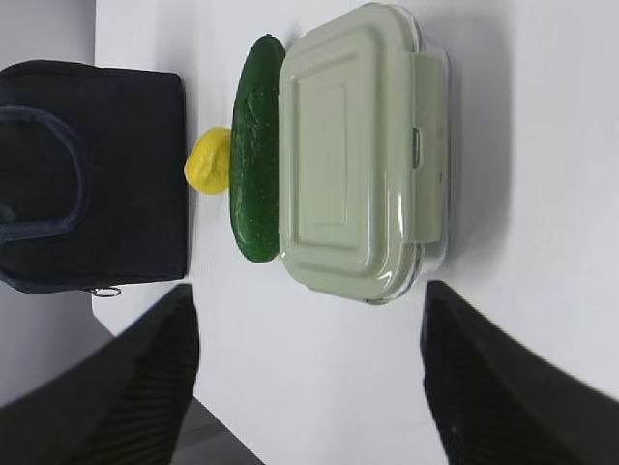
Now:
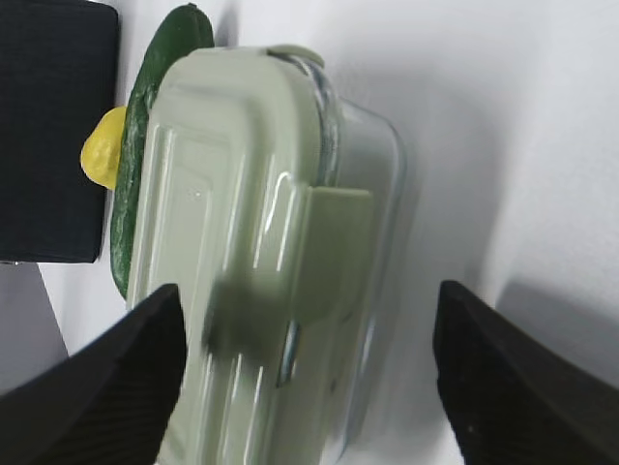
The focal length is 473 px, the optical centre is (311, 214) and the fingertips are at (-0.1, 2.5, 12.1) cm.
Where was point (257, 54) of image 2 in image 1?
[363, 6]
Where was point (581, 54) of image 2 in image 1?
out of view
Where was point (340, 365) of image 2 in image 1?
[441, 166]
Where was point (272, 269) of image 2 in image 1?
[400, 101]
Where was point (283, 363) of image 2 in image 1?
[415, 153]
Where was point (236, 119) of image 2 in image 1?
[359, 39]
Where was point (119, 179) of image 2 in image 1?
[233, 162]
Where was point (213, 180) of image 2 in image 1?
[345, 82]
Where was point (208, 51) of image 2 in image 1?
[322, 25]
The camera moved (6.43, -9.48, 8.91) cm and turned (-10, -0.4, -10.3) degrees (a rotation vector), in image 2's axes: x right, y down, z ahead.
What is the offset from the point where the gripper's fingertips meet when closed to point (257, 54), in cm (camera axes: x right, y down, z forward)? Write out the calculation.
Same point in image 1: (363, 6)
Lens distortion: small
Without the rotation = (363, 6) rotated by (10, 0.4, 10.3) degrees = (420, -87)
Disparity in x = 420 - 257 = 163 px
Pixels from centre = 420 - 311 = 109 px
Depth = (focal length * move right - pixels from centre * move ahead) / disparity = (473 * 6.43 - 109 * 8.91) / 163 = (3041.39 - 971.19) / 163 = 2070.2 / 163 = 12.7 cm
Right of the camera = (x - centre x) * depth / focal length = (257 - 311) * 12.7 / 473 = -1.4 cm
Down from the camera = (y - centre y) * depth / focal length = (54 - 214) * 12.7 / 473 = -4.3 cm
From the fingertips = (right, down, depth) - fingertips = (-1.4, -4.3, 12.7) - (-0.1, 2.5, 12.1) = (-1.3, -6.8, 0.6) cm
Between the fingers? no
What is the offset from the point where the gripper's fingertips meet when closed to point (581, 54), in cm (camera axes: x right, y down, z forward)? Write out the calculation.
Same point in image 1: out of view, so can't triangulate
Depth ≈ 11.5 cm
Right of the camera = (x - centre x) * depth / focal length = (581 - 311) * 11.5 / 473 = 6.6 cm
Down from the camera = (y - centre y) * depth / focal length = (54 - 214) * 11.5 / 473 = -3.9 cm
From the fingertips = (right, down, depth) - fingertips = (6.6, -3.9, 11.5) - (-0.1, 2.5, 12.1) = (6.7, -6.4, -0.6) cm
Between the fingers? no
